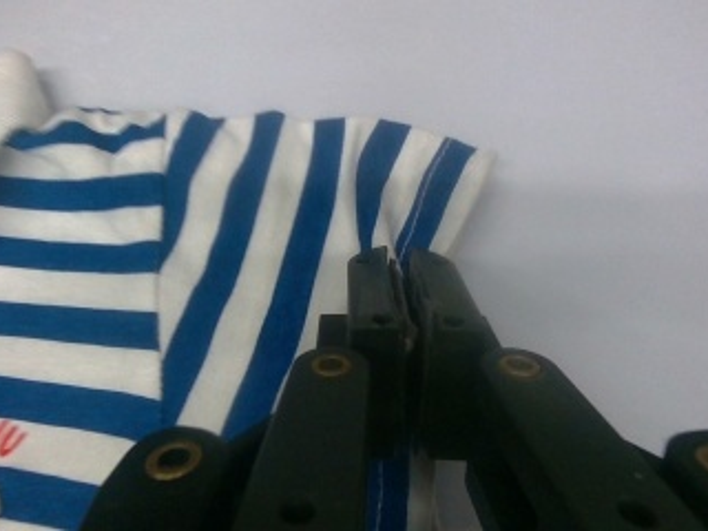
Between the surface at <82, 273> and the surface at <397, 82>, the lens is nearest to the surface at <82, 273>.
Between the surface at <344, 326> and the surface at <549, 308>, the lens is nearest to the surface at <344, 326>.
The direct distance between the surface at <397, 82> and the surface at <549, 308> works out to 8 centimetres.
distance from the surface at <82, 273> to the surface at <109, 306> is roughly 1 centimetre
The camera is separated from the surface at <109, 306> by 10 centimetres.
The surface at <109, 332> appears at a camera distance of 9 centimetres.
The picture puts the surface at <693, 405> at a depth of 10 centimetres.
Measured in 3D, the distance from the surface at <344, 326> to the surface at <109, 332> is 5 centimetres.
